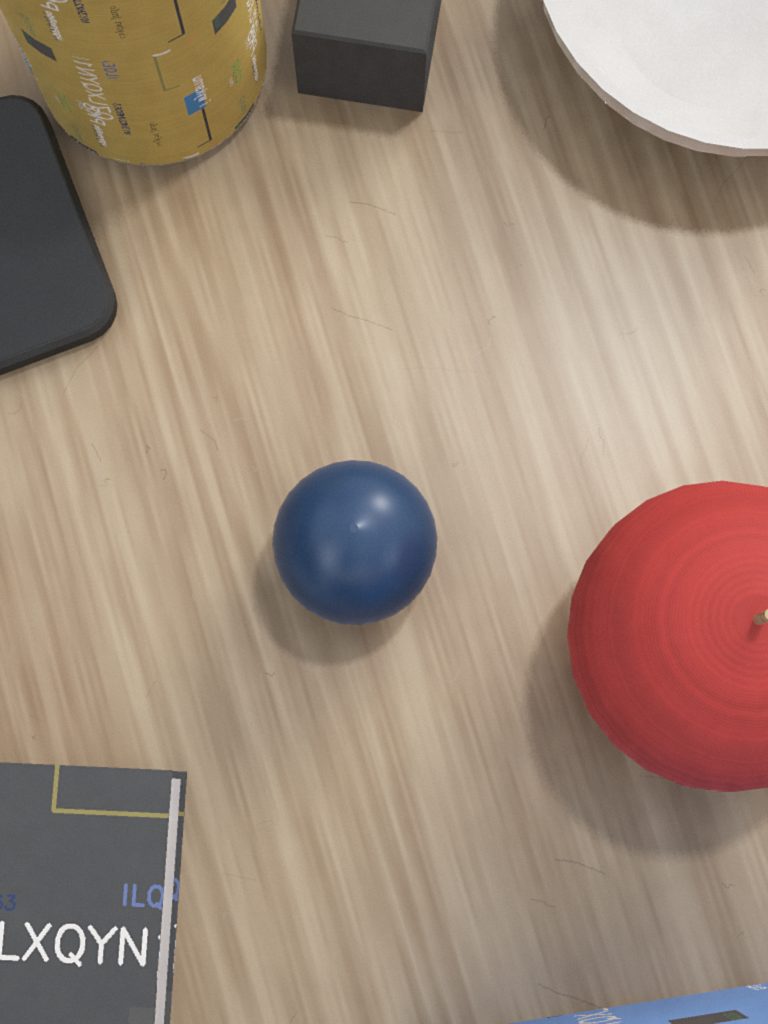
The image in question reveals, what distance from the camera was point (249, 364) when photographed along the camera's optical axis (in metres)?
0.422

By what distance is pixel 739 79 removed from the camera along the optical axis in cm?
43.4

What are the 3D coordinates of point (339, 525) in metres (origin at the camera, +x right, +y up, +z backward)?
(-0.011, -0.003, -0.370)

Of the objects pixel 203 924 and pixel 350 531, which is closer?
pixel 350 531

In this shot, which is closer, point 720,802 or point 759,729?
point 759,729

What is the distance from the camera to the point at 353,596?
14.72 inches

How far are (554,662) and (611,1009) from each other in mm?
90

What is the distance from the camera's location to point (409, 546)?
375 millimetres

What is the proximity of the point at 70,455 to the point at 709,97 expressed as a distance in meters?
0.208

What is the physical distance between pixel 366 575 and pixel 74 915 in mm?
108

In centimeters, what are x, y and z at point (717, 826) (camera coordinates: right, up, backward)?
(8.8, -8.3, -39.9)

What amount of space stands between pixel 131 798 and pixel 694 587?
0.145 metres

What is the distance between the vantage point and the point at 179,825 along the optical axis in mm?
398

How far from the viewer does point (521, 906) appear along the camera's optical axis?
15.56 inches

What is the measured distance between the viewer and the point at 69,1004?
0.361m

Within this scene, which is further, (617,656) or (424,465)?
(424,465)

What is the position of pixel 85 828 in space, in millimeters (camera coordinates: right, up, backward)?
(-73, -77, -368)

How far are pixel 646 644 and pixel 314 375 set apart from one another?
0.427ft

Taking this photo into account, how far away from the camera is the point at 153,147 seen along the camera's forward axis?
41.5cm

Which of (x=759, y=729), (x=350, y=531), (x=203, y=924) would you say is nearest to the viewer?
(x=759, y=729)

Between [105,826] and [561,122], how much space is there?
0.767ft

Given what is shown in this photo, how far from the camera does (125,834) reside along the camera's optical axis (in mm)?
368

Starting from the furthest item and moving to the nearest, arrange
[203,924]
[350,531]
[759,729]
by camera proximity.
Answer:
[203,924], [350,531], [759,729]
